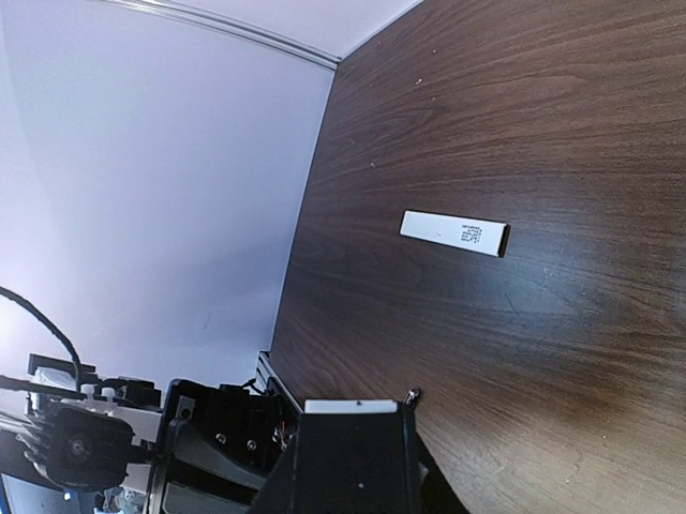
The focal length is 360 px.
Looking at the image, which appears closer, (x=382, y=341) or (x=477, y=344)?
(x=477, y=344)

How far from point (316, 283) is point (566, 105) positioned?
470 mm

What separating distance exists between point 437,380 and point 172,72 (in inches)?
30.75

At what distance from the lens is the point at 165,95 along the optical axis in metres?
0.67

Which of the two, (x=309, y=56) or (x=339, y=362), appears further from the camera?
(x=309, y=56)

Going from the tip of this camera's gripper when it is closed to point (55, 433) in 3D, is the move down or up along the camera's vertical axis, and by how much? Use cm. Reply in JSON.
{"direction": "down", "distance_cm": 2.1}

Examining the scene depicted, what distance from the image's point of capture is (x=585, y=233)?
0.22m

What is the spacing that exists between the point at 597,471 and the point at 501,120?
0.31m

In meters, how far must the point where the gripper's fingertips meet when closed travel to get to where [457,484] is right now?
0.25

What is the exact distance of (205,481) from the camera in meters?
0.15

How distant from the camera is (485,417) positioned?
26.7 cm

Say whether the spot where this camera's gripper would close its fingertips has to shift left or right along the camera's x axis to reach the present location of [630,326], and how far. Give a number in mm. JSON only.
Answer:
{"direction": "right", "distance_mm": 178}

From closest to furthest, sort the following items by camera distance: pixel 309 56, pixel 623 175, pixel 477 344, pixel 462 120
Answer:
pixel 623 175
pixel 477 344
pixel 462 120
pixel 309 56

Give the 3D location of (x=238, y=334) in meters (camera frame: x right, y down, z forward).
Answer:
(-0.253, 0.184, 0.801)

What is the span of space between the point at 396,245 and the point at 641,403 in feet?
1.04

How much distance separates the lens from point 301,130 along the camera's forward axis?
0.81 m

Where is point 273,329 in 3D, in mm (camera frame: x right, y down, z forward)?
(-176, 176, 839)

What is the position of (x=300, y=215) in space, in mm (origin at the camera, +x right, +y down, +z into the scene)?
(-102, -83, 769)

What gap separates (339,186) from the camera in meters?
0.61

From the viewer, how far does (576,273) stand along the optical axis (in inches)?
8.86

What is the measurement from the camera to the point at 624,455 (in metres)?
0.16

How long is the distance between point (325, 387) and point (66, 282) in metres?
0.59

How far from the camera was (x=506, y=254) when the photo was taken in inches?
11.29

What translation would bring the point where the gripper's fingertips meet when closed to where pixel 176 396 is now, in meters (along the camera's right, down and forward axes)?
(-0.101, 0.028, 0.092)

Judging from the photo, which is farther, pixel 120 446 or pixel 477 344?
pixel 477 344

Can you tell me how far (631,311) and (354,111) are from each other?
564mm

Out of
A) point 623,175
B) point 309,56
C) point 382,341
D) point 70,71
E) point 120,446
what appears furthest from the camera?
point 309,56
